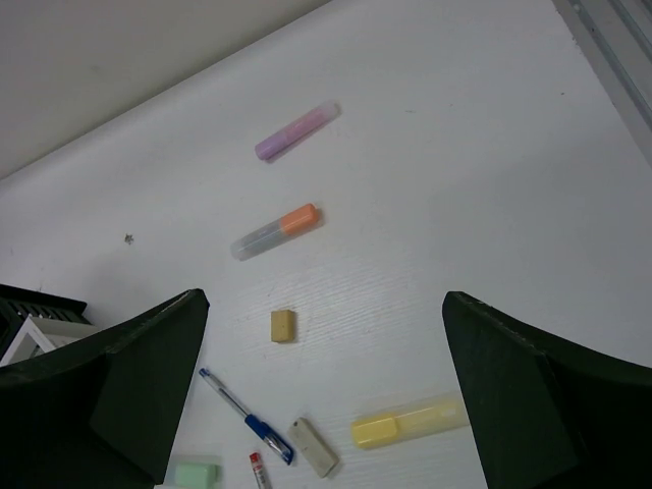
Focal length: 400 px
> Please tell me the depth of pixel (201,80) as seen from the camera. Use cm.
65.0
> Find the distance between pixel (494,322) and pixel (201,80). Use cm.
66.0
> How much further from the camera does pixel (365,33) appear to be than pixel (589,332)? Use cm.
21.4
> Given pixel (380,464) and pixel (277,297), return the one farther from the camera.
pixel (277,297)
